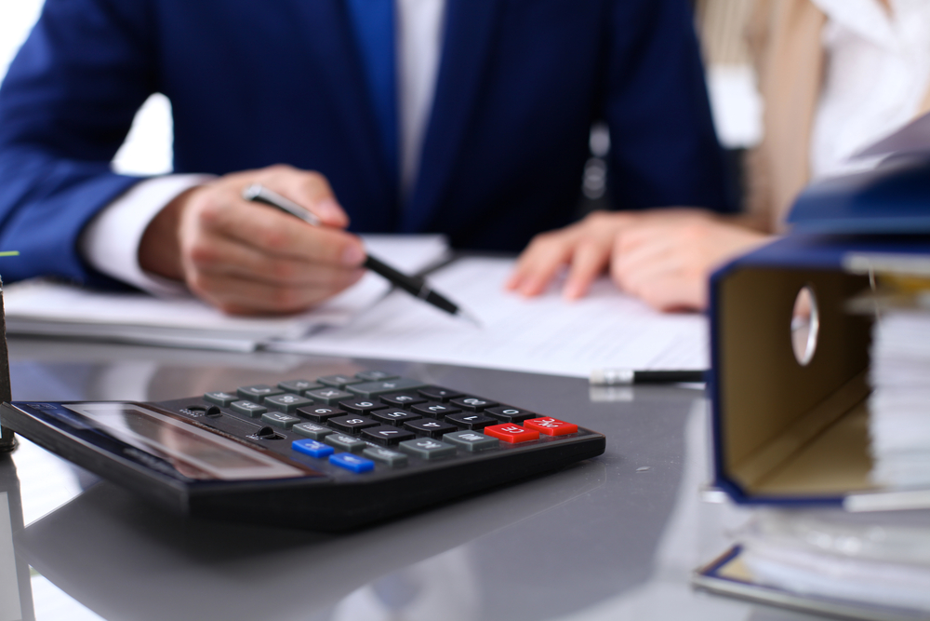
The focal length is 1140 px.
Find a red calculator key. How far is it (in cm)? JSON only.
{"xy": [511, 433], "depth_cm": 35.6}
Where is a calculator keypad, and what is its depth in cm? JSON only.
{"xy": [385, 421], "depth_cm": 36.3}
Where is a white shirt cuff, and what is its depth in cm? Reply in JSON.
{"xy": [129, 229], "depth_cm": 59.4}
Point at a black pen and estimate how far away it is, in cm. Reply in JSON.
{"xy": [370, 262], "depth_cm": 55.6}
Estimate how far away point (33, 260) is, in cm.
61.1
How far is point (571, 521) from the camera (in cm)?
33.4
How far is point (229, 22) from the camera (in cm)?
81.8
